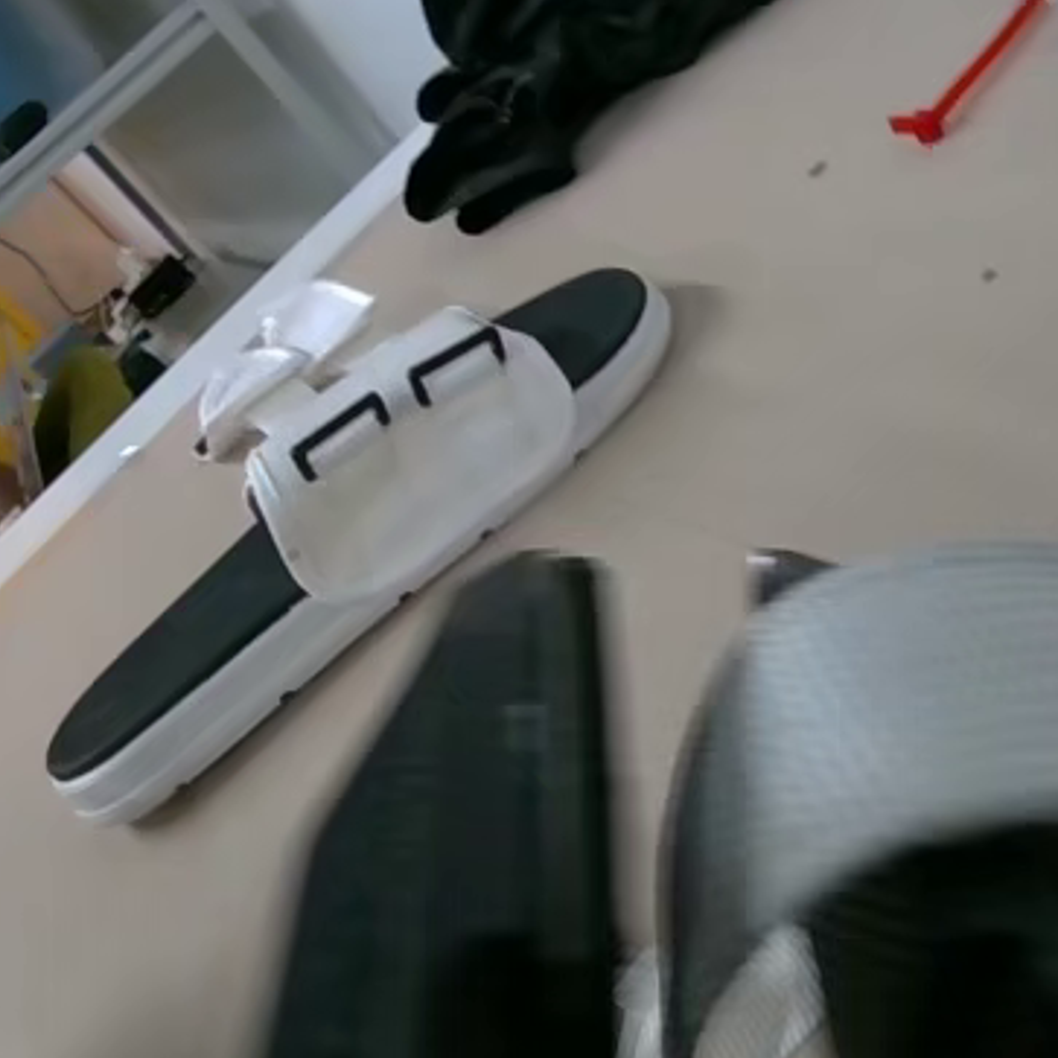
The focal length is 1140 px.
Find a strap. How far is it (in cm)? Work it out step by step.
Pixel: (380, 473)
Endpoints: (277, 544), (554, 366)
Size in the image = √((554 - 277)² + (544 - 366)²) = 329 px
Actual size ≈ 10.1 cm
Depth = focal length × actual size / size in the image = 1140 × 10.1 / 329 = 35.0 cm
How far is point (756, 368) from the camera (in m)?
0.344
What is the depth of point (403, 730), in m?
0.068
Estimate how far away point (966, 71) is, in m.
0.389
